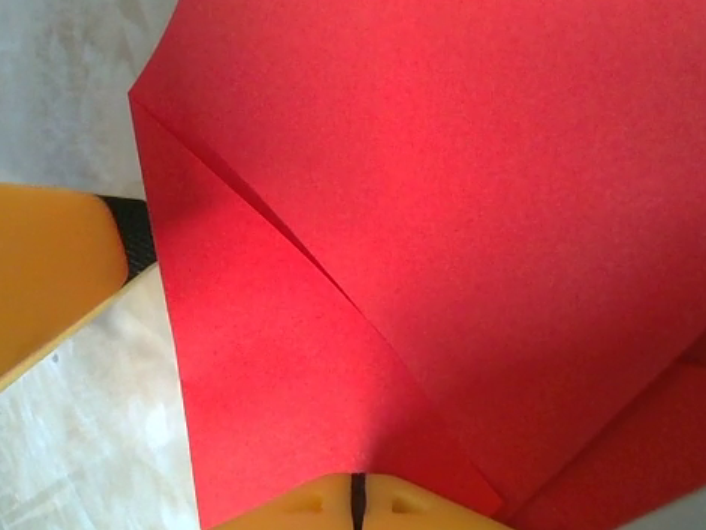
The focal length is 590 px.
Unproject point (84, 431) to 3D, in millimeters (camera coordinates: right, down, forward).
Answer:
(-85, 53, 186)

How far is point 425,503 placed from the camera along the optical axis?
78mm

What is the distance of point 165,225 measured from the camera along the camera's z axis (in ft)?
0.376

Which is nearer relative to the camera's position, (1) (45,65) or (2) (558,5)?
(2) (558,5)

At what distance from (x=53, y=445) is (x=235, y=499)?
0.130 metres

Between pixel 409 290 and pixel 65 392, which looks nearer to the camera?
pixel 409 290

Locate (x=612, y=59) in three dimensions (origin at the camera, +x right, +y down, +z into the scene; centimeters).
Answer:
(2.6, -2.1, 6.0)

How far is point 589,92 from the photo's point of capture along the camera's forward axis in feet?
0.204

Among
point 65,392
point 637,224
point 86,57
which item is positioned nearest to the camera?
point 637,224

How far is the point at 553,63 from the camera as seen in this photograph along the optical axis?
64 mm

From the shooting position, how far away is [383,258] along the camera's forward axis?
3.29 inches

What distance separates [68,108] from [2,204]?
92mm

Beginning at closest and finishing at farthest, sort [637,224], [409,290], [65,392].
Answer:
1. [637,224]
2. [409,290]
3. [65,392]

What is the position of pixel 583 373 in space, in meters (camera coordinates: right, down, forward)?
(0.026, 0.012, 0.067)

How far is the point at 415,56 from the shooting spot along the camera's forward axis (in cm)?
7.6

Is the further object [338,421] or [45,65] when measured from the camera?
[45,65]

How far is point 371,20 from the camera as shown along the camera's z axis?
0.079 m

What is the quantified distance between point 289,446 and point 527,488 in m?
0.044

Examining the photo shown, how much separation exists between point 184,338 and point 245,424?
2.1cm

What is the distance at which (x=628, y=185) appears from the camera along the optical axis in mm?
61

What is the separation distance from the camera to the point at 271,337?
3.98 inches

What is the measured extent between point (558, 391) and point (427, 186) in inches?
1.18
